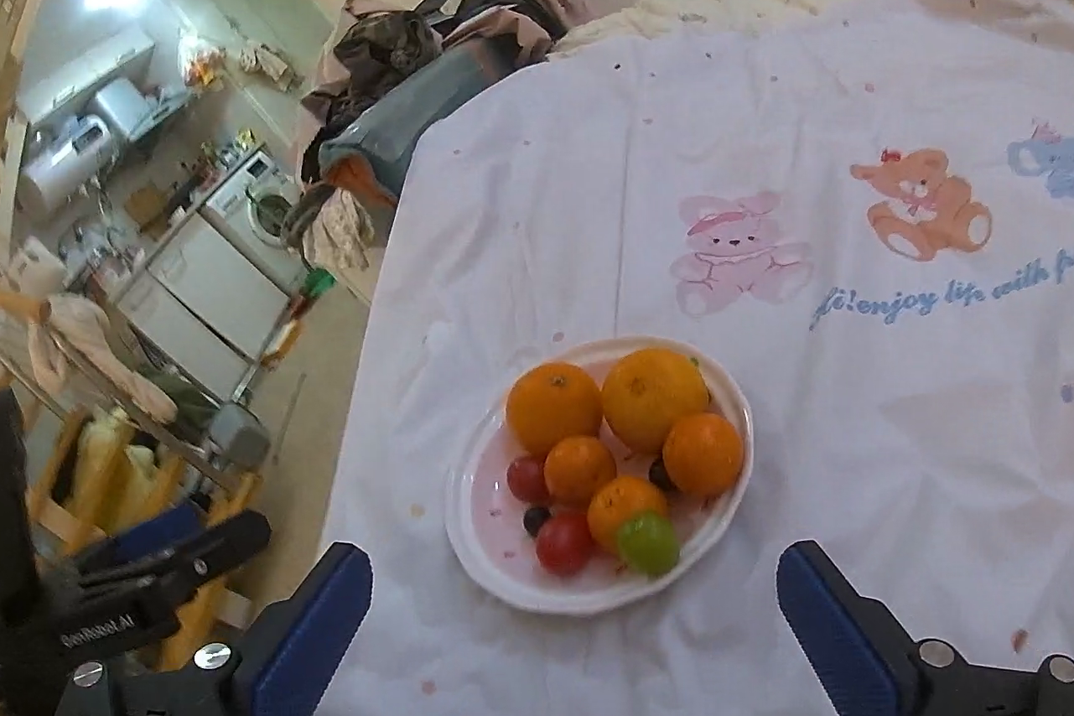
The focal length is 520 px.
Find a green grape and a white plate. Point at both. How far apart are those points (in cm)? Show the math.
Green grape: at (648, 542), depth: about 24.0 cm
White plate: at (728, 516), depth: about 24.3 cm
Offset in the image plane: about 4.2 cm
Depth offset = 24.3 - 24.0 = 0.3 cm
Distance = sqrt(offset in the image plane^2 + depth offset^2) = sqrt(4.2^2 + 0.3^2) = 4.2 cm
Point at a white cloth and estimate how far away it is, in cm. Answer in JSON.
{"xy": [971, 481], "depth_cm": 19.9}
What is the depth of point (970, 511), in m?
0.191
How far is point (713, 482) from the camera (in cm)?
25.3
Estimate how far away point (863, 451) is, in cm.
24.2
